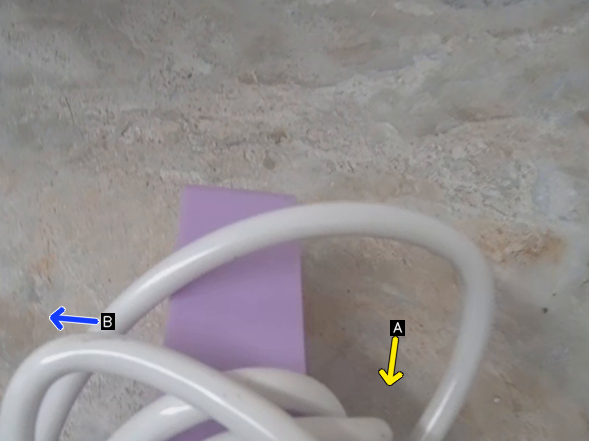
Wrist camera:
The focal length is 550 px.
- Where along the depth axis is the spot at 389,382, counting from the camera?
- Looks like 0.173 m.
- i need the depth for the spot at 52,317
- Depth: 0.192 m.
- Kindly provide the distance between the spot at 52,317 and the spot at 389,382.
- Looks like 0.122 m.
